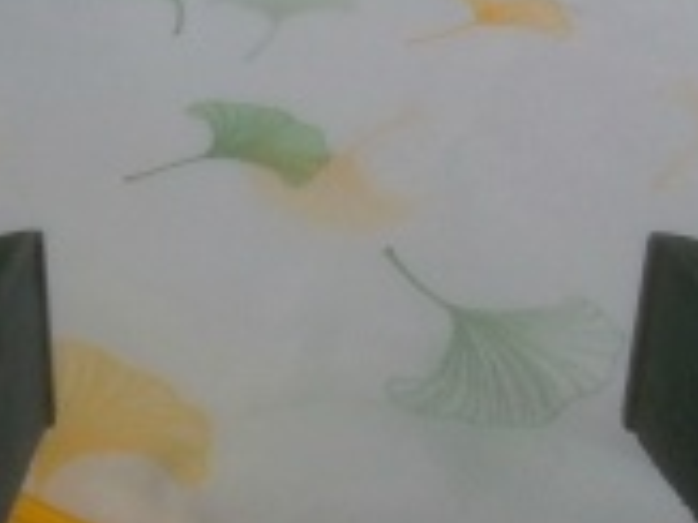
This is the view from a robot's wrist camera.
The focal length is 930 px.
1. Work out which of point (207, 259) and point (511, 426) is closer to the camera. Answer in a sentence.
Of point (207, 259) and point (511, 426), the one in front from the camera's view is point (511, 426).
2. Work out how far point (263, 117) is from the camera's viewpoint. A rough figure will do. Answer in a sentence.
In this image, the depth of point (263, 117) is roughly 281 mm.
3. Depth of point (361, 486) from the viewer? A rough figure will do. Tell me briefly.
Looking through the camera, point (361, 486) is about 184 mm away.
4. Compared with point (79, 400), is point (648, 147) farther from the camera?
Yep.
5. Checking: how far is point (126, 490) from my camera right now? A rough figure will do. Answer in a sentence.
The distance between the camera and point (126, 490) comes out to 181 mm.
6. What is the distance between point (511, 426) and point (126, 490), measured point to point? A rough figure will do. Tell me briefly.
From point (511, 426) to point (126, 490) it is 78 mm.
